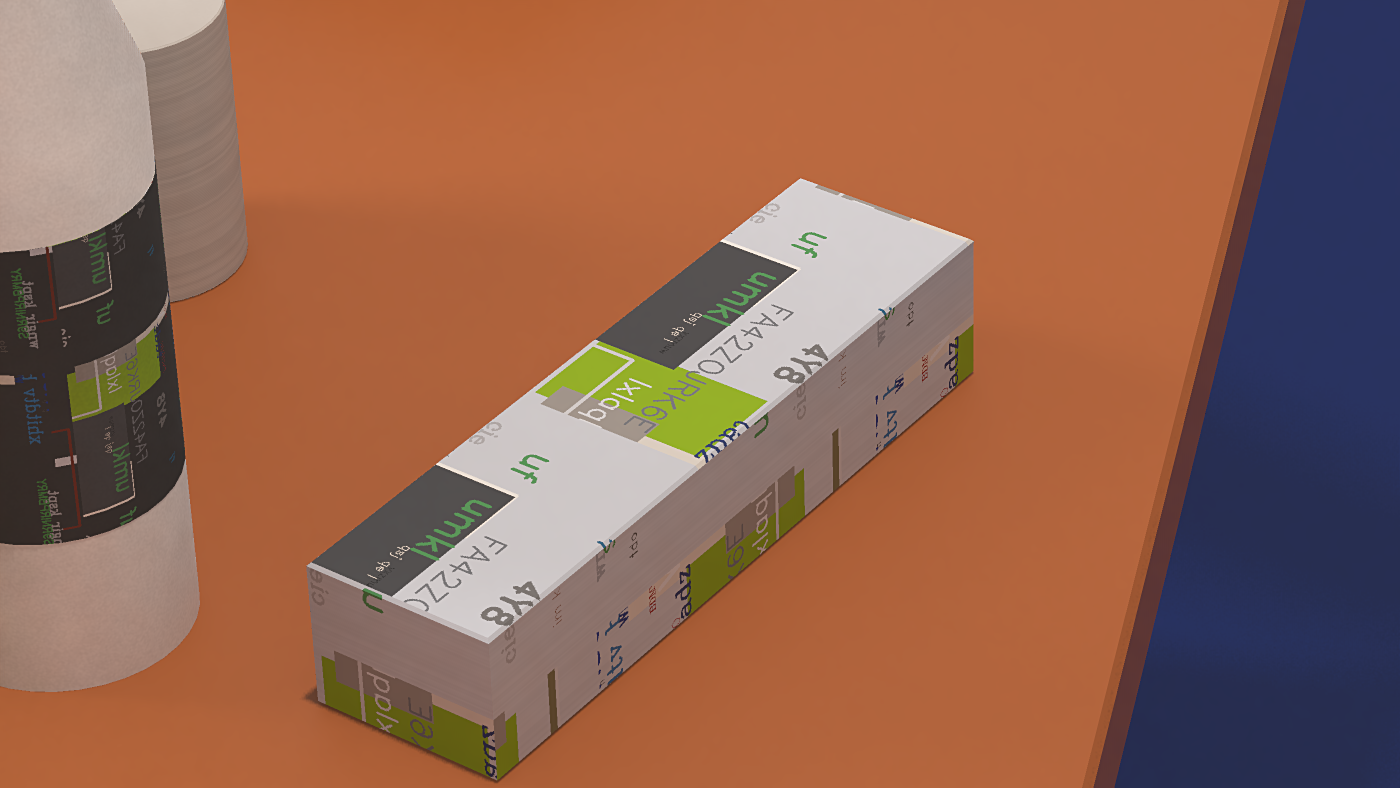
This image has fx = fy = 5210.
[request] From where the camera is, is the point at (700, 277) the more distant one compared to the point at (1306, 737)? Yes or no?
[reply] no
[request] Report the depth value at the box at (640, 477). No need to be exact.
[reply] 1.1m
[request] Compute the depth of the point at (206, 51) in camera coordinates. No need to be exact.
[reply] 1.2m
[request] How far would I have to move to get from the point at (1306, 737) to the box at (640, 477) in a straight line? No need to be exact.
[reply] 1.3m
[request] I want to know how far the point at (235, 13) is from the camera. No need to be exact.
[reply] 1.4m
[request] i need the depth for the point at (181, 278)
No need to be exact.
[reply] 1.3m
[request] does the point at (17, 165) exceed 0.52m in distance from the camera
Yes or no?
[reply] yes
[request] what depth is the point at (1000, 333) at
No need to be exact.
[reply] 1.2m
